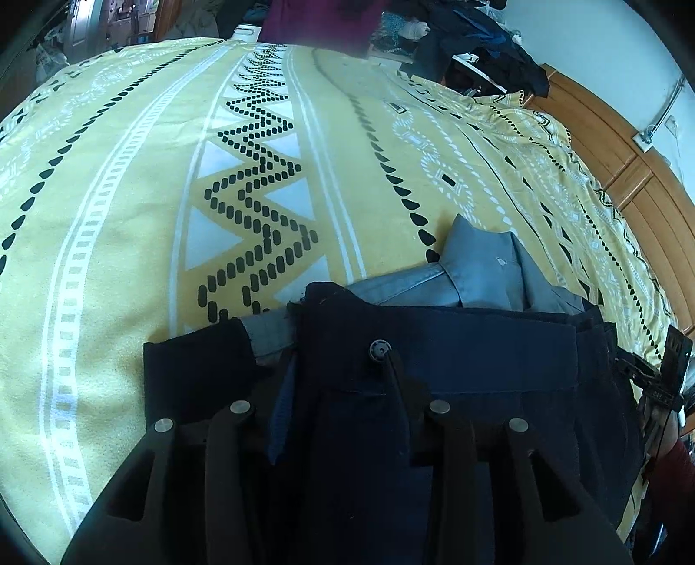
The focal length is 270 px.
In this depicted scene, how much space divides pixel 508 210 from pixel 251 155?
0.348m

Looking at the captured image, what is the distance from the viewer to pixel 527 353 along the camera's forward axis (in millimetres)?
149

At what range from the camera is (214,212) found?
0.151m

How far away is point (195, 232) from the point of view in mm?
138

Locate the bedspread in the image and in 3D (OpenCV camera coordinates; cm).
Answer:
(130, 217), at (-13.4, -4.8, 12.4)

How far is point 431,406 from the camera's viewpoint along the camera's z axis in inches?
2.91

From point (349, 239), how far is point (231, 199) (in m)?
0.085

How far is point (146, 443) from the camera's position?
51 millimetres

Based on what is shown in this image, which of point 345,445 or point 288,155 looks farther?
point 288,155

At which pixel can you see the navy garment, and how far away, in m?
(478, 361), 0.139 m

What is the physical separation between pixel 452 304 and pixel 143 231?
0.203 meters

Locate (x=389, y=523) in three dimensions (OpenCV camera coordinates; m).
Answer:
(0.020, 0.102, 0.087)

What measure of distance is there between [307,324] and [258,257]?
5.2cm

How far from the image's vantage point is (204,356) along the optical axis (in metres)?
0.100

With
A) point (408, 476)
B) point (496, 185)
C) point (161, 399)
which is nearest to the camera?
point (161, 399)

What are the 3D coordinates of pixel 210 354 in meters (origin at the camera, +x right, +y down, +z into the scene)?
(-0.057, 0.025, 0.101)

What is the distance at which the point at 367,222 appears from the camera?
197 mm

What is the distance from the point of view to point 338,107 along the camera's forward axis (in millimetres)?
297

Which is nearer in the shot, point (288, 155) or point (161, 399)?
point (161, 399)
